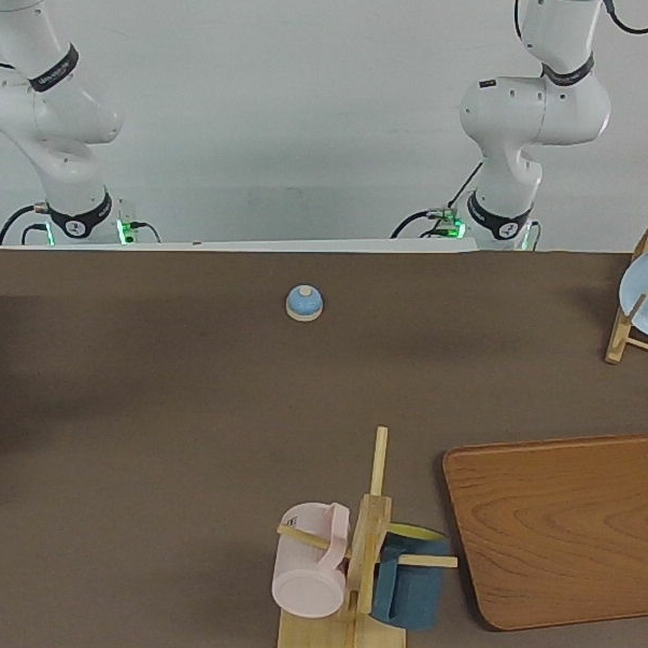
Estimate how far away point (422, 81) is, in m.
1.633
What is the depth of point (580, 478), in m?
0.973
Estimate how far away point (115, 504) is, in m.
0.946
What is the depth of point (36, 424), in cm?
101.8
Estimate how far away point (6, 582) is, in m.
0.877
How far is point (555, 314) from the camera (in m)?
1.166
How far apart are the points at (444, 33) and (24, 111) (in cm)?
99.1
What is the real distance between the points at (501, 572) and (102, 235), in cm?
95.1
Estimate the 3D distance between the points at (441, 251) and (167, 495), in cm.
69.1
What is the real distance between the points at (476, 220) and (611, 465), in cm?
56.7
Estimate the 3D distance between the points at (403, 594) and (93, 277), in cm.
81.6
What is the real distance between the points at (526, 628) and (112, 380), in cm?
70.5
